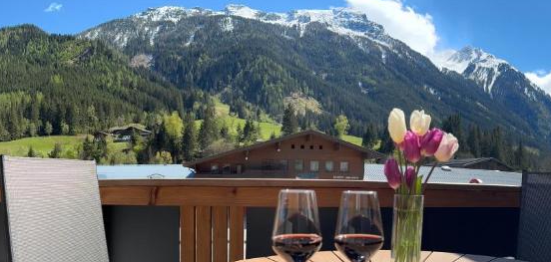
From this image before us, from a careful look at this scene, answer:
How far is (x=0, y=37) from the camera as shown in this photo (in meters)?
84.0

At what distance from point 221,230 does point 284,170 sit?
92.9 ft

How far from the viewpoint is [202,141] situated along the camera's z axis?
5440 centimetres

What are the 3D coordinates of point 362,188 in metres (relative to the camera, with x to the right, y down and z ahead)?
(0.44, 0.29, 2.20)

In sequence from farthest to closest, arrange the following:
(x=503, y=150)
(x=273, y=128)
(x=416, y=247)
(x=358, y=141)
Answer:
(x=273, y=128)
(x=358, y=141)
(x=503, y=150)
(x=416, y=247)

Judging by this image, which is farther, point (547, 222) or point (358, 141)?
point (358, 141)

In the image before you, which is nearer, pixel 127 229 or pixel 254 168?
pixel 127 229

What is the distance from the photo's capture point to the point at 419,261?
1.05 m

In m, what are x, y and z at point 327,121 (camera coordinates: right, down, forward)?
(8.81, -1.52, 74.45)

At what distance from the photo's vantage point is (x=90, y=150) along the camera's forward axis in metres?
52.1

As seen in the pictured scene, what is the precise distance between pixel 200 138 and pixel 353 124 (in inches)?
1180

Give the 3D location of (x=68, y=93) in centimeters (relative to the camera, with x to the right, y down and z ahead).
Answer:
(-2980, -523, 6915)

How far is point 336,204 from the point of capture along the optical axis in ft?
7.50

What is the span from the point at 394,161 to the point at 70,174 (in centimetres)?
125

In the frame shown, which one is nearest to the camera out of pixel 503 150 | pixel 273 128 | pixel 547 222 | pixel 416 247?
pixel 416 247

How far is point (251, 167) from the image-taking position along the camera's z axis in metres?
30.9

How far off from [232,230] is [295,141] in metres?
28.4

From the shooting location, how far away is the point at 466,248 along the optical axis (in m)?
2.70

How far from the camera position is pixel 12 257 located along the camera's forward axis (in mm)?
1369

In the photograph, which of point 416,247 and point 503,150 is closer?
point 416,247

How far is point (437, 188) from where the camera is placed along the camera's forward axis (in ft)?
7.92

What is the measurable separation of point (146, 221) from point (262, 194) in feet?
2.24

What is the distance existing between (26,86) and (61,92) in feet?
19.1
